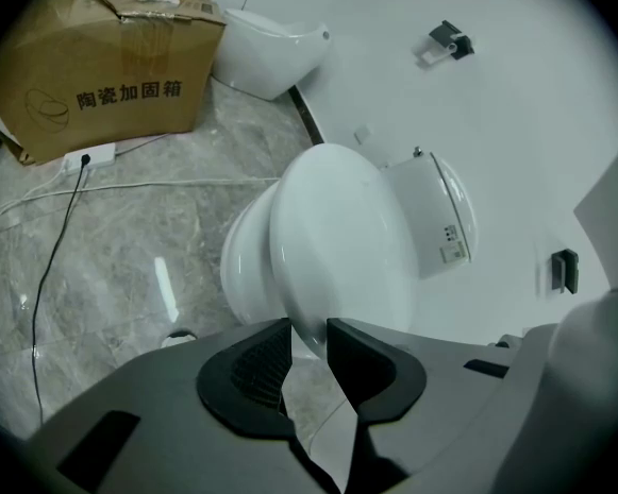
Which of these is closer to the viewer: the spot at pixel (347, 141) or the spot at pixel (248, 184)?
Answer:
In this photo, of the spot at pixel (347, 141) and the spot at pixel (248, 184), the one closer to the camera is the spot at pixel (248, 184).
Which of these is closer to the viewer: the spot at pixel (226, 137) or the spot at pixel (183, 255)?
Answer:
In this photo, of the spot at pixel (226, 137) and the spot at pixel (183, 255), the one closer to the camera is the spot at pixel (183, 255).
Which of these is closer to the viewer: the spot at pixel (385, 142) or the spot at pixel (430, 271)?
Answer:
In this photo, of the spot at pixel (385, 142) and the spot at pixel (430, 271), the one closer to the camera is the spot at pixel (430, 271).
Depth of the spot at pixel (234, 104) from the viewer?
Answer:
Seen from the camera, the spot at pixel (234, 104) lies at a depth of 68.8 cm.
